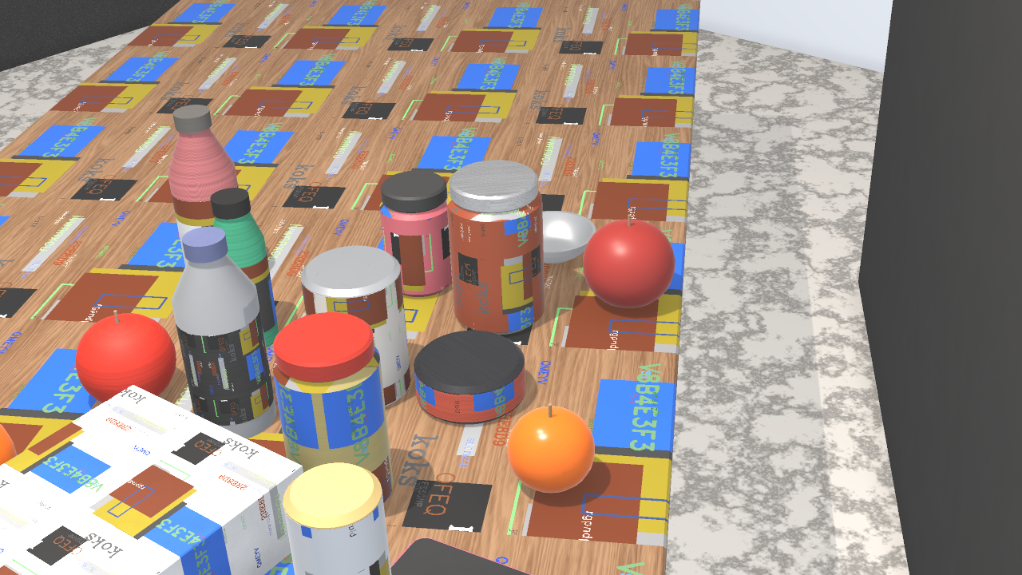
**Question:** What's the straight distance from the can near (469, 377) over to the spot at pixel (525, 283)?
**Answer:** 12.2 centimeters

**Question:** Depth to the spot at pixel (790, 191), please.
**Answer:** 259.9 centimeters

**Question:** Find which of the jar near (417, 230) and the spot at pixel (338, 333) lies farther from the camera.
**Answer:** the jar near (417, 230)

**Question:** What's the z-distance of the can near (469, 377) from the camera?
**Answer:** 93.0 centimeters

**Question:** Distance of the spot at pixel (525, 283) from the lens?
**Answer:** 102.1 centimeters

**Question:** What's the camera depth reading for the spot at pixel (509, 379)?
**Answer:** 93.1 centimeters

